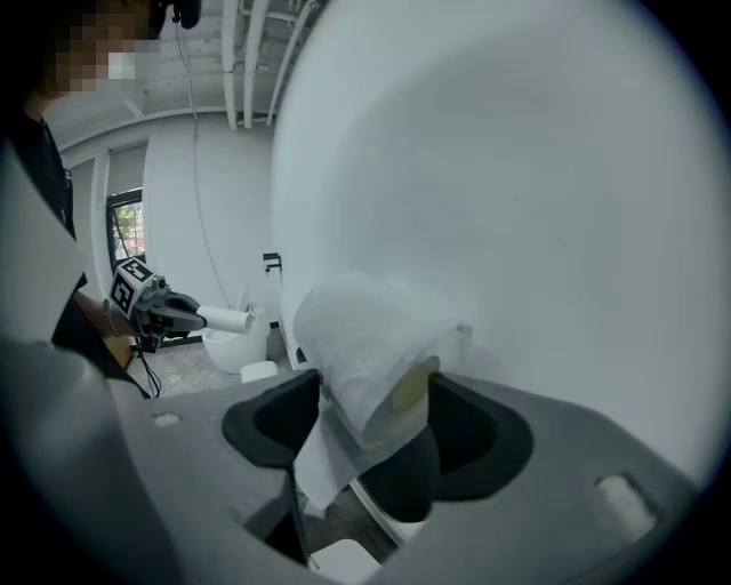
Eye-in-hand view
Estimate how far from the lens point [305, 179] is. -> 385 mm
Compared with point [388, 266], is point [222, 250] farther from the camera? -> yes
the depth at point [342, 213]? -> 238 mm
Please tell me the depth of point [513, 247] as seen from the camera. -> 78 mm
i need the depth for point [463, 275] -> 108 mm
